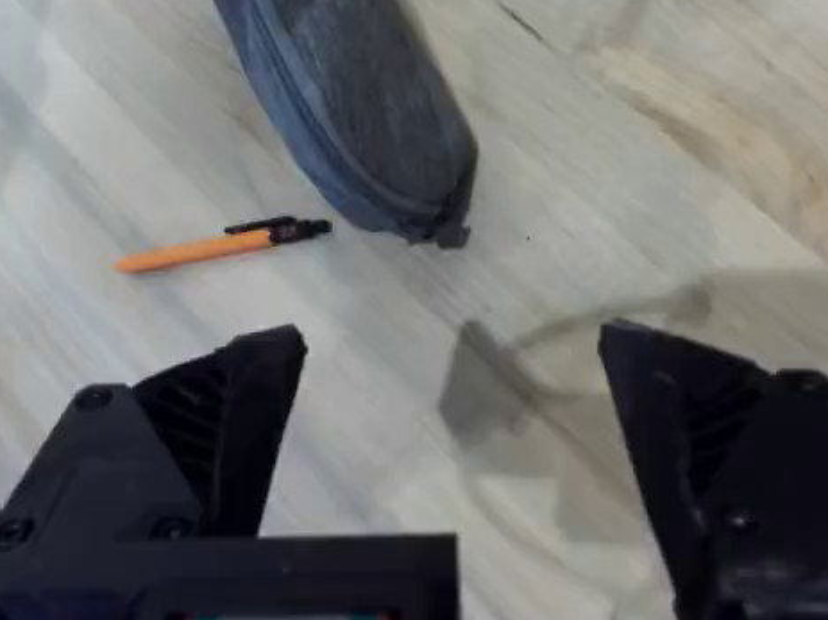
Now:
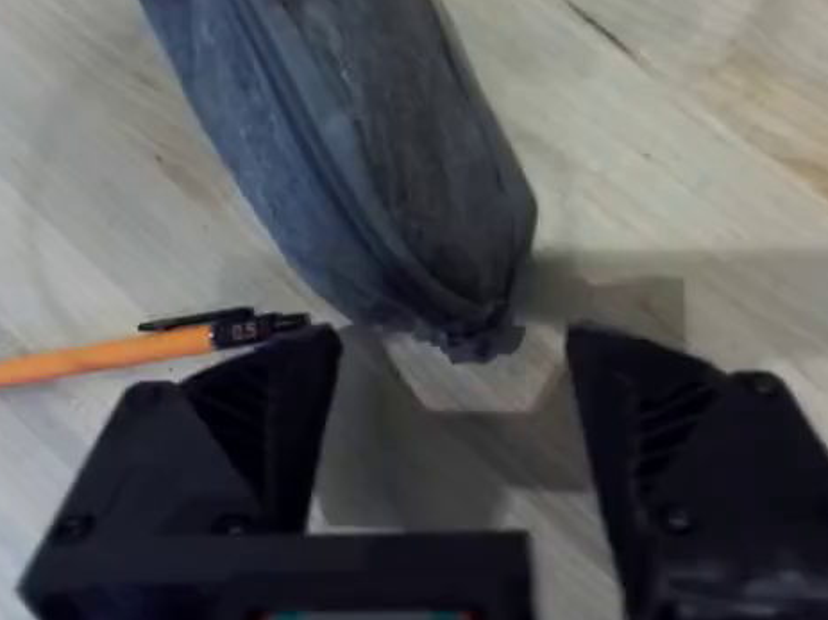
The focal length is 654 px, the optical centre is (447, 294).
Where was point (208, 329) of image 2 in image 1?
[266, 231]
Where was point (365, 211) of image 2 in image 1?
[334, 139]
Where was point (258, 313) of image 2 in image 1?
[298, 220]
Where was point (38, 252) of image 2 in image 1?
[163, 183]
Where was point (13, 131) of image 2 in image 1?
[149, 102]
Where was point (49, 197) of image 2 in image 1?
[170, 146]
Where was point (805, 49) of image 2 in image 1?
[657, 31]
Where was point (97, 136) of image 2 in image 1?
[200, 104]
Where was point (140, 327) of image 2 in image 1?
[225, 231]
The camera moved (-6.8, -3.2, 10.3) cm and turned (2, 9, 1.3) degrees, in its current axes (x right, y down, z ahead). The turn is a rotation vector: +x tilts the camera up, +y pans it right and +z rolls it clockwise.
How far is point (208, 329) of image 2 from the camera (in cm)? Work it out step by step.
Match in image 1: (266, 231)
Lens distortion: small
Corrected for the turn = (266, 231) rotated by (-2, -9, -1.3) degrees = (149, 257)
Disparity in y = 257 - 329 = -72 px
Pixels from centre = 257 - 294 = -37 px
Depth = (focal length * move down - pixels from centre * move ahead) / disparity = (654 * (-3.2) - (-37) * 10.3) / (-72) = (-2092.8 - (-381.1)) / (-72) = -1711.7 / (-72) = 23.8 cm
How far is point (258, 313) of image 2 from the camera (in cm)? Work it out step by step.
Match in image 1: (298, 220)
Lens distortion: small
Corrected for the turn = (298, 220) rotated by (-2, -9, -1.3) degrees = (184, 245)
Disparity in x = 184 - 258 = -74 px
Pixels from centre = 184 - 447 = -263 px
Depth = (focal length * move right - pixels from centre * move ahead) / disparity = (654 * (-6.8) - (-263) * 10.3) / (-74) = (-4447.2 - (-2708.9)) / (-74) = -1738.3 / (-74) = 23.5 cm
